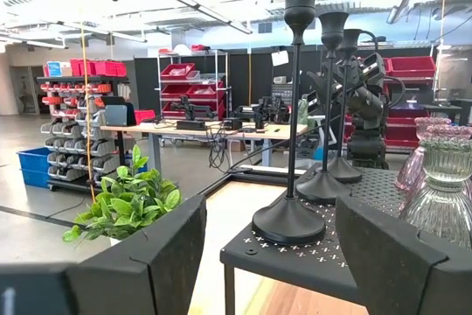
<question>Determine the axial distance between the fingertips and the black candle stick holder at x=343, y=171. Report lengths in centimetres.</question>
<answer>28.2 cm</answer>
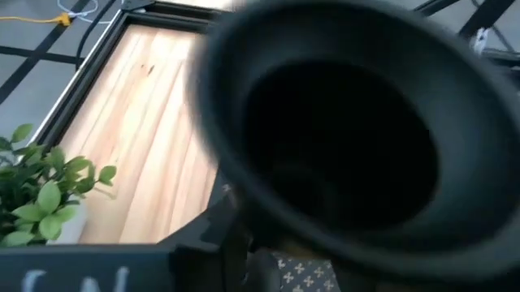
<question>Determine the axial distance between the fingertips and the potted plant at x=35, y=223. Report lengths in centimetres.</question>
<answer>9.0 cm</answer>
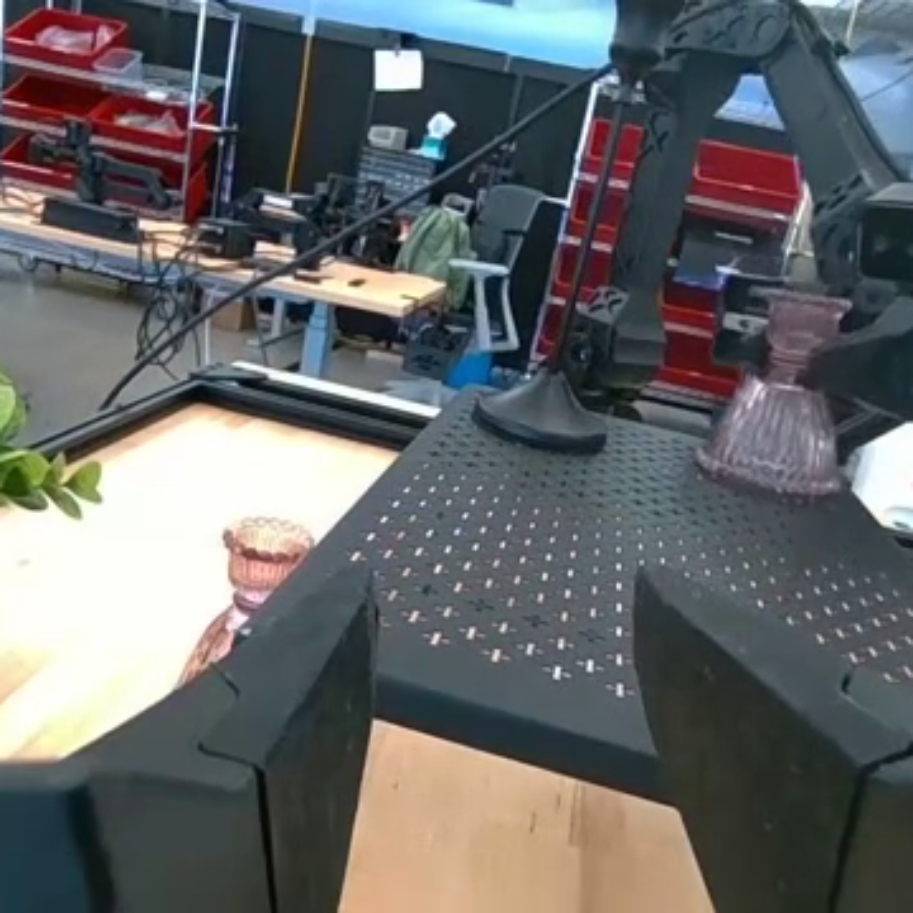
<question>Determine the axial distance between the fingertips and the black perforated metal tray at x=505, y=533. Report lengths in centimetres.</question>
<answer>16.5 cm</answer>
